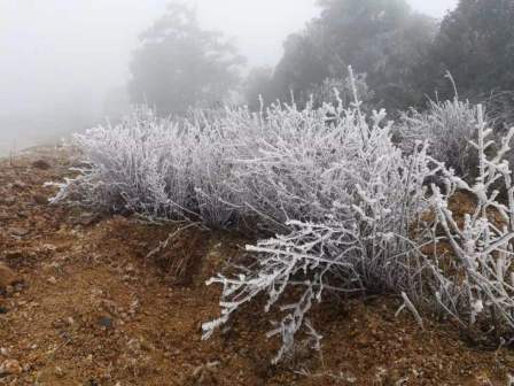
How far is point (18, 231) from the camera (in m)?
2.534
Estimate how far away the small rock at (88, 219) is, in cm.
273.8
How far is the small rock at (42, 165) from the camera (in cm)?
355.7
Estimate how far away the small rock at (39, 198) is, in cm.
294.1
